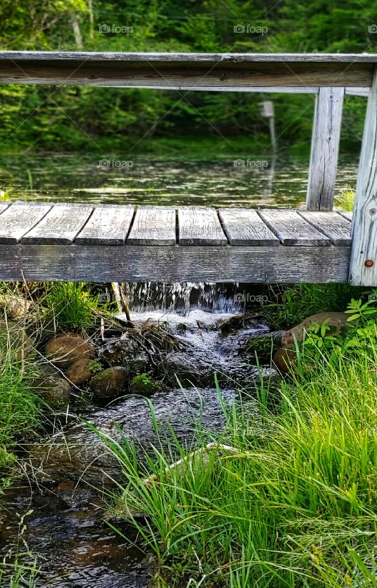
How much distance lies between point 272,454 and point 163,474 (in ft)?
1.37

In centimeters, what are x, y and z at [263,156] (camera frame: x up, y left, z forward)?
(247, -134, 1228)

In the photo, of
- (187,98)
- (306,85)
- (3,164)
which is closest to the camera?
(306,85)

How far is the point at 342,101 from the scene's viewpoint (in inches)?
157

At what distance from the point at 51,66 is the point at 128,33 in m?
10.9

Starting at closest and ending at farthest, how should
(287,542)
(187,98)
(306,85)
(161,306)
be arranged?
1. (287,542)
2. (306,85)
3. (161,306)
4. (187,98)

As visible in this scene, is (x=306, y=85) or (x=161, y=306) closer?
(x=306, y=85)

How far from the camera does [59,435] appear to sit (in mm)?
3195

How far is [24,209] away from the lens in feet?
12.7

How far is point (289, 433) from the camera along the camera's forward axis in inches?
88.5

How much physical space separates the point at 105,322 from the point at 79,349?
505mm

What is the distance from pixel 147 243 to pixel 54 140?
10567 mm

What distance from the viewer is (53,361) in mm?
3561

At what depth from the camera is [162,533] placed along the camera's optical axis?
7.53 ft

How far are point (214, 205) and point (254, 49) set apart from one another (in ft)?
33.9

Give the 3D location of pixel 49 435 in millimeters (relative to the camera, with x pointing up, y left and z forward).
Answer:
(-643, 631, 3183)

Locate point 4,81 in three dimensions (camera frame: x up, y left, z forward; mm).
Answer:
(1005, 870, 3230)

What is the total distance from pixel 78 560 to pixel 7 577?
0.79 feet

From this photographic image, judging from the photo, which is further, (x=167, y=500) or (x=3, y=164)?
(x=3, y=164)

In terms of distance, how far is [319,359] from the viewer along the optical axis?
334cm

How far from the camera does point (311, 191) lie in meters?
4.16

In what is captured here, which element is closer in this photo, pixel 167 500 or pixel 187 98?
pixel 167 500

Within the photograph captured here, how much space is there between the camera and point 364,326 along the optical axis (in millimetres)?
3340
